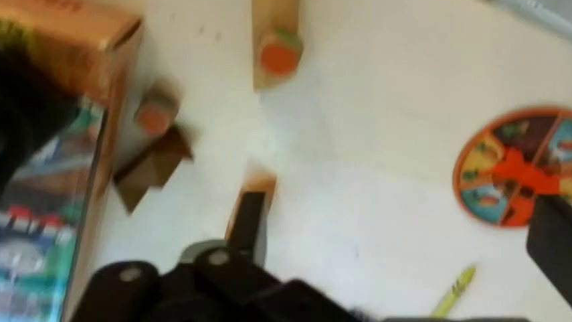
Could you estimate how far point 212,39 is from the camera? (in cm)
28.5
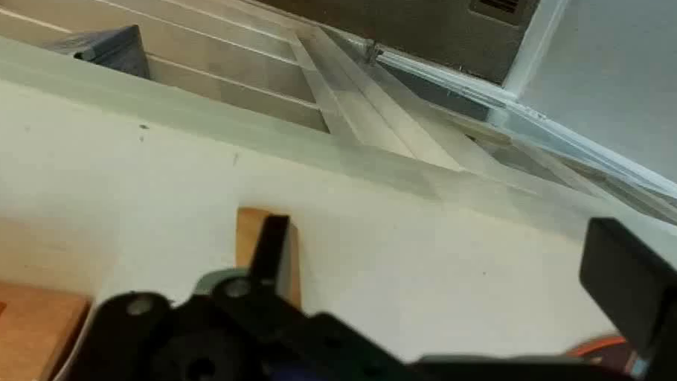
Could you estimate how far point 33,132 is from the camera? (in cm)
20.3
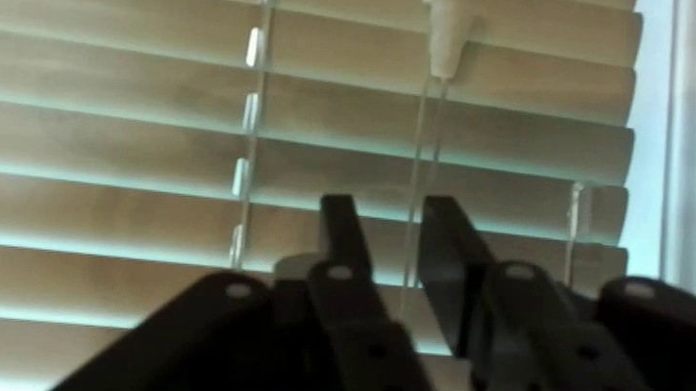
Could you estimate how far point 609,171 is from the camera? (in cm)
23.7
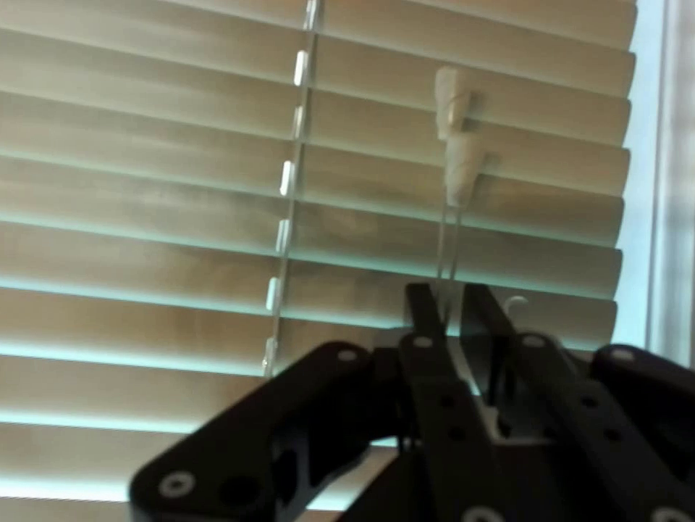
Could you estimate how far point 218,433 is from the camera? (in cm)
9.4
